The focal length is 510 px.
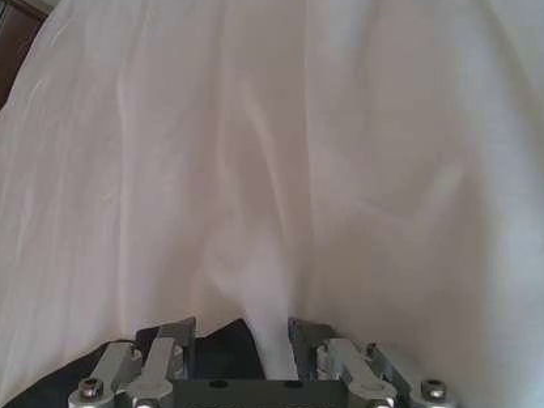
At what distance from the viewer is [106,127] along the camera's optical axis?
0.45 metres

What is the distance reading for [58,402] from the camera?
1.068ft

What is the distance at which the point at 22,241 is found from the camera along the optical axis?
540mm

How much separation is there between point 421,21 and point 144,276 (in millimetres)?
211

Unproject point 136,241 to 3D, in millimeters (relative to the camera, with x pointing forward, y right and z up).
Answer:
(337, -91, -25)

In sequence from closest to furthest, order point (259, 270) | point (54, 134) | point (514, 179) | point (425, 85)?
point (514, 179)
point (425, 85)
point (259, 270)
point (54, 134)

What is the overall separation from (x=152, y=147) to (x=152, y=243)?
82 millimetres

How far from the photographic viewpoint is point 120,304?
0.32m

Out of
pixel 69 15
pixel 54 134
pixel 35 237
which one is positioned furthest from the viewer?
pixel 69 15

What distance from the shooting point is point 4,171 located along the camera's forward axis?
2.585 ft

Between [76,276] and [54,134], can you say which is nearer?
[76,276]

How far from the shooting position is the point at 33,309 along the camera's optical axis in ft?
1.40

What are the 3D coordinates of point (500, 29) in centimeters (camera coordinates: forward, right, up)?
(16.5, 6.9, 5.3)

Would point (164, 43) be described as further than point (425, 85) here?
Yes

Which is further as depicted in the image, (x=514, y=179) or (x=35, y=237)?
(x=35, y=237)

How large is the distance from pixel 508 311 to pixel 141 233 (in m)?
0.25

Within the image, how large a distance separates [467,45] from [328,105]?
0.203 feet

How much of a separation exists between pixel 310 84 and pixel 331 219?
0.230ft

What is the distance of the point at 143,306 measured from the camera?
0.984ft

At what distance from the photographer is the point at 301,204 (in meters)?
0.22

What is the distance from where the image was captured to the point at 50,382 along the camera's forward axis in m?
0.34

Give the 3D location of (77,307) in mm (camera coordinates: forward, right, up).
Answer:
(365, -144, -77)
